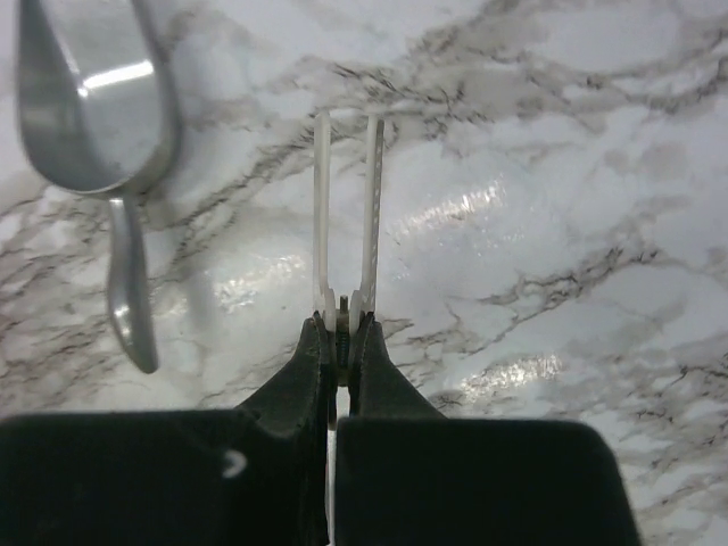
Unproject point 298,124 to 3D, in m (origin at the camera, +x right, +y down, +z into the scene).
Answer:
(-0.040, -0.088, 0.260)

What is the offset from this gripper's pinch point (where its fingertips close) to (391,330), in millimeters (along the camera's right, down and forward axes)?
(20, 12, 108)

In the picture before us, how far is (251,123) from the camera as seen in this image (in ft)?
0.858

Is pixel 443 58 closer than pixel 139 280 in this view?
No

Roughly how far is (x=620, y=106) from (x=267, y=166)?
20.2 cm

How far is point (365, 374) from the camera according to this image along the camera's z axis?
98 millimetres

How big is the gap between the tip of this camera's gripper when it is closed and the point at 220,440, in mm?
116

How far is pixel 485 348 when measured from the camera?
0.253 m

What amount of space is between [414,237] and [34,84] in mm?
225

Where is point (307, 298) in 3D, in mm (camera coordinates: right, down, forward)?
(-34, 14, 260)

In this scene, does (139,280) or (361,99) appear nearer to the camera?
(139,280)

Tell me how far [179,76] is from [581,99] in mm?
234

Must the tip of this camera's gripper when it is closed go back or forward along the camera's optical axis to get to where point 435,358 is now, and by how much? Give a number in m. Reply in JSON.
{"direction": "forward", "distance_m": 0.106}

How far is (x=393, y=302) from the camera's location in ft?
0.842

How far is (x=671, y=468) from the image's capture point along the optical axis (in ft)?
0.809

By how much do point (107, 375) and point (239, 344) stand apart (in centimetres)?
8.6

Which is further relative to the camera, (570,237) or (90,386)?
(90,386)

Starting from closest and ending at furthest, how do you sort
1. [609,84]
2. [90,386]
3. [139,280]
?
[139,280] → [609,84] → [90,386]

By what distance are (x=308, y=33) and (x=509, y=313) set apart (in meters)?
0.199

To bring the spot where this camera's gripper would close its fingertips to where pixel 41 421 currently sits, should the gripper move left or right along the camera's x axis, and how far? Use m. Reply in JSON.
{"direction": "left", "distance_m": 0.019}

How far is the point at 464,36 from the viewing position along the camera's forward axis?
9.93 inches

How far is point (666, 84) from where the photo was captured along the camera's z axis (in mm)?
245

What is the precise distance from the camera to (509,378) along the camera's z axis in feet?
0.829

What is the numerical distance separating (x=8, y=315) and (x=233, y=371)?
148 mm

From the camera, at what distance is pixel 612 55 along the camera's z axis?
246 mm

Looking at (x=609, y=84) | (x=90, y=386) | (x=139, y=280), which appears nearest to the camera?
(x=139, y=280)

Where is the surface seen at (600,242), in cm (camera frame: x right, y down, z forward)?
(13.0, -1.8, 24.8)
